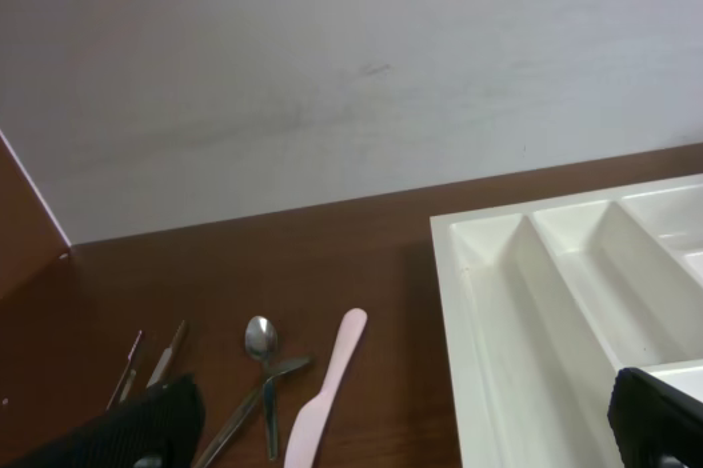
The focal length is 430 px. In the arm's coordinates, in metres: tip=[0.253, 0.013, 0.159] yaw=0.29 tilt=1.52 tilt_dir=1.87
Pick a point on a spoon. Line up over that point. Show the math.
Spoon: at (262, 335)
Going straight down, the gripper lands: below the picture
Error right in the picture ≈ -0.152 m
Error up in the picture ≈ 0.215 m
Picture right, in the arm's axes = (cos(yaw), sin(yaw)) = (cos(0.29), sin(0.29)) = (0.958, 0.286)
Picture up, in the arm's axes = (-sin(yaw), cos(yaw)) = (-0.286, 0.958)
Move = error right × picture right + error up × picture up = -0.152 × (0.958, 0.286) + 0.215 × (-0.286, 0.958) = (-0.207, 0.162) m
Target = tip + move = (0.253, 0.013) + (-0.207, 0.162) = (0.046, 0.175) m
Length of the move = √((-0.207)² + 0.162²) = 0.263 m
Lined up before moving (within 0.02 m)? 0.263 ≥ 0.02, so no
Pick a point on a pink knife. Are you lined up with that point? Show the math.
Pink knife: at (308, 426)
Going straight down, the gripper lands: below the picture
Error right in the picture ≈ -0.099 m
Error up in the picture ≈ 0.133 m
Picture right, in the arm's axes = (cos(yaw), sin(yaw)) = (cos(0.29), sin(0.29)) = (0.958, 0.286)
Picture up, in the arm's axes = (-sin(yaw), cos(yaw)) = (-0.286, 0.958)
Move = error right × picture right + error up × picture up = -0.099 × (0.958, 0.286) + 0.133 × (-0.286, 0.958) = (-0.133, 0.099) m
Target = tip + move = (0.253, 0.013) + (-0.133, 0.099) = (0.120, 0.112) m
Length of the move = √((-0.133)² + 0.099²) = 0.166 m
Lined up (within 0.02 m)? 0.166 ≥ 0.02, so no
